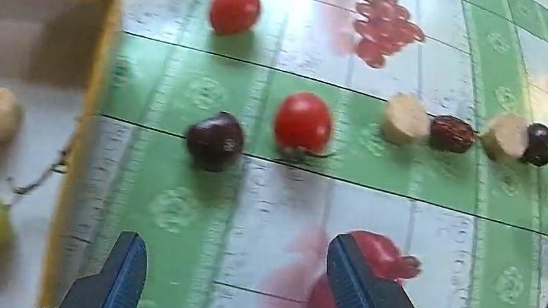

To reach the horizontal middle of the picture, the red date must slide left.
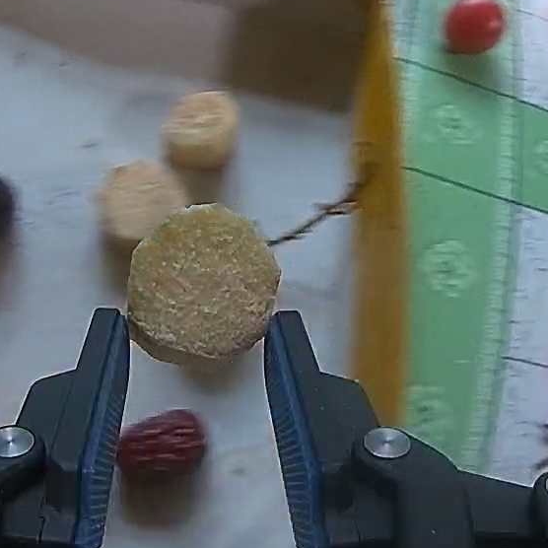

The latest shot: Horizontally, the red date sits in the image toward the left.
